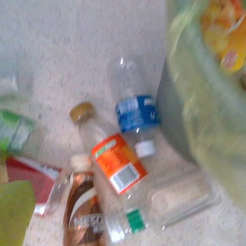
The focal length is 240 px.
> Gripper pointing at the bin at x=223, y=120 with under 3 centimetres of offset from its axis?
No.
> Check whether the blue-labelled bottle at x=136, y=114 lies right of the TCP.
No.
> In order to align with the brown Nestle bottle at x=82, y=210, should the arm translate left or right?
Left.
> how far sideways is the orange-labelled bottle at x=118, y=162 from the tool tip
Left by 4.1 centimetres.
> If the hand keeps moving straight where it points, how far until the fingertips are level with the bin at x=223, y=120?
4.6 centimetres.
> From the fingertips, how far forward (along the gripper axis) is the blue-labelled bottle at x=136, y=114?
23.6 centimetres.
